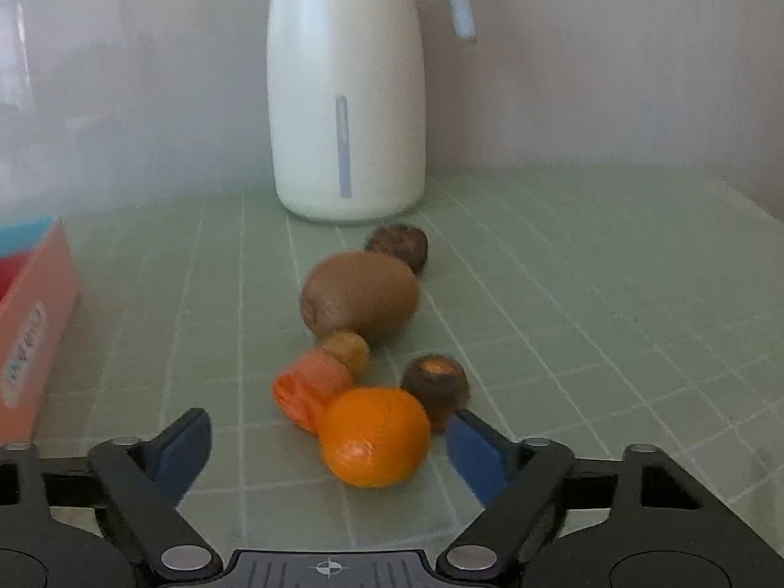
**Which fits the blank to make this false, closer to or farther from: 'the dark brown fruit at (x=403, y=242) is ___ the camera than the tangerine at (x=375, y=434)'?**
Closer to.

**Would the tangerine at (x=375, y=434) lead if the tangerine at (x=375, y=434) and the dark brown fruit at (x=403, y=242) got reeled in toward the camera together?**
Yes.

